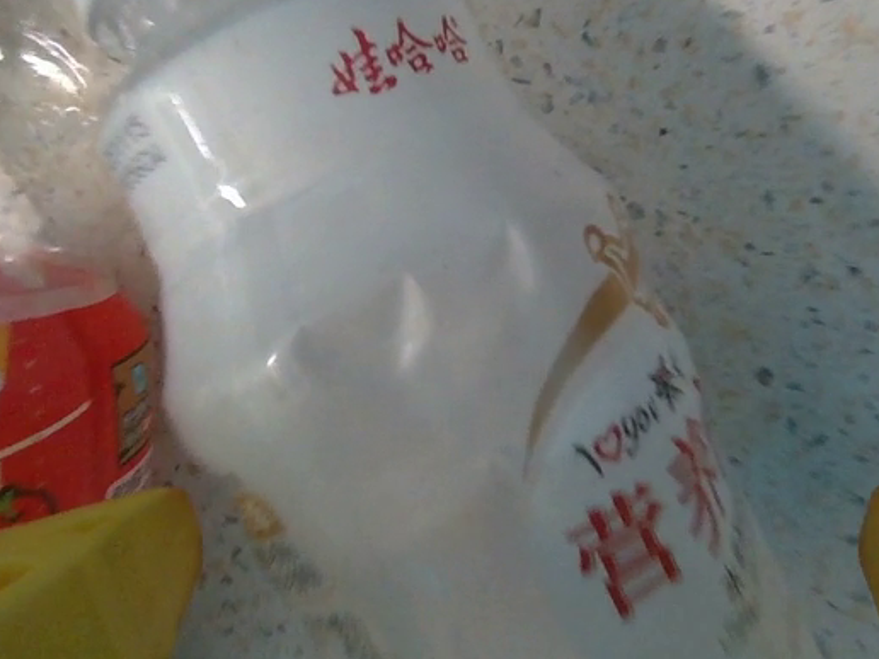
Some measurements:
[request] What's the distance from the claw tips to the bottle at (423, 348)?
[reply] 3.8 centimetres
